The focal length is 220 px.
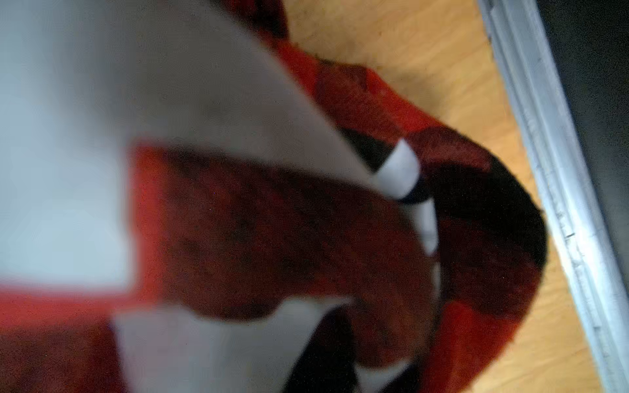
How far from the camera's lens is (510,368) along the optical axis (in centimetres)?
13.0

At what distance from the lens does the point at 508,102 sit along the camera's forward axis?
0.11 metres

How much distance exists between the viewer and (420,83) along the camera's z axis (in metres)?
0.11

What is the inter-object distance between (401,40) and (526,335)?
6.58 inches

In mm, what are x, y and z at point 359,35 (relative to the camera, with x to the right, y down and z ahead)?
(20, -71, 106)

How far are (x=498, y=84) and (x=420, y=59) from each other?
38 mm

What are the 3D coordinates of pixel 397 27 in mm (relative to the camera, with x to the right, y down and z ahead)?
(38, -73, 104)

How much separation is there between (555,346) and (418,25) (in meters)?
0.18

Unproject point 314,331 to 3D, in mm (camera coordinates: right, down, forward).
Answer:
(-1, 33, 56)

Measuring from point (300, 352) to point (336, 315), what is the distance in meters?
0.01

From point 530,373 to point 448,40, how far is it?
0.18 m

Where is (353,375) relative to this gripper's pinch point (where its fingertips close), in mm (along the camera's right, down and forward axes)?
(11, -4, -35)

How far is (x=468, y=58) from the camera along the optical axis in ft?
0.34

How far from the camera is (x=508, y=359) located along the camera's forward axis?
130mm

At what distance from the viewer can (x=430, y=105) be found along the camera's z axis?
109 millimetres

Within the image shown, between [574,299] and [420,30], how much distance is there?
15.7 cm

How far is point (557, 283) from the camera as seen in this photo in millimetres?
119

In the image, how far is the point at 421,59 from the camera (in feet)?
0.35

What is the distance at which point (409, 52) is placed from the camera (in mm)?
106
